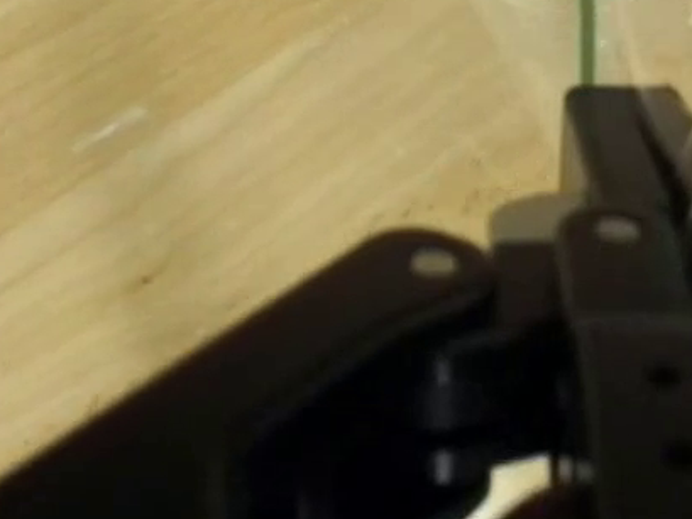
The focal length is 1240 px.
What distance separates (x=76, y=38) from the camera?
10.31 inches

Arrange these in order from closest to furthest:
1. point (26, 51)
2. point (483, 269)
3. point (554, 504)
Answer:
point (554, 504) → point (483, 269) → point (26, 51)

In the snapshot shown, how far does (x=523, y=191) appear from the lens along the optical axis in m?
0.276

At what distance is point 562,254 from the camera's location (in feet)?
0.400

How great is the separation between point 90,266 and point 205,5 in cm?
6.3

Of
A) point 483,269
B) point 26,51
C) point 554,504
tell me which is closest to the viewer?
point 554,504

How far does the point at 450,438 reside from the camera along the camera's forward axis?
125 millimetres

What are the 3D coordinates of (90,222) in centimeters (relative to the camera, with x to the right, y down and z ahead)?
(-5.5, -0.9, 27.6)

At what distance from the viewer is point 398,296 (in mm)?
114

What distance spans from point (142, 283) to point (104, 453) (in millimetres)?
187

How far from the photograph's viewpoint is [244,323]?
0.368 ft

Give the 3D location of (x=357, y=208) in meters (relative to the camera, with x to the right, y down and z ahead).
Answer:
(0.003, -0.011, 0.276)

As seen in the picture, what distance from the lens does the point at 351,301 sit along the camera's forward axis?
11.4 centimetres

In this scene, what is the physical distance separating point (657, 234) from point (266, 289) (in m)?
0.165

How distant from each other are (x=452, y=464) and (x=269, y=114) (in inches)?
6.08

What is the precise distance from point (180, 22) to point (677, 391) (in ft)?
0.615

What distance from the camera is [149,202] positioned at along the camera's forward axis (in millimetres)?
274

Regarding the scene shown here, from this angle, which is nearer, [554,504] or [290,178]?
[554,504]

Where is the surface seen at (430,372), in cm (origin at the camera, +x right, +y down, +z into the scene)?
(0.8, 1.0, 11.5)

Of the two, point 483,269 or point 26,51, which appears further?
point 26,51

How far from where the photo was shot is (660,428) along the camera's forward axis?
0.295 feet

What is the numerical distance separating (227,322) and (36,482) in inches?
7.51
